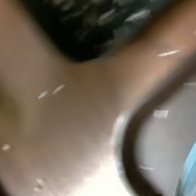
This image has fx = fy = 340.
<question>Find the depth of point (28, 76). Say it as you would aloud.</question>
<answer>twenty-nine centimetres</answer>
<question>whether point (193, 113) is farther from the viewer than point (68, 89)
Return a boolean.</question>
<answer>false</answer>
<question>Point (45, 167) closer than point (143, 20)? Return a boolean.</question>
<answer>false</answer>
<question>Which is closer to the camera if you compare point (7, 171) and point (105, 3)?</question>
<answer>point (105, 3)</answer>
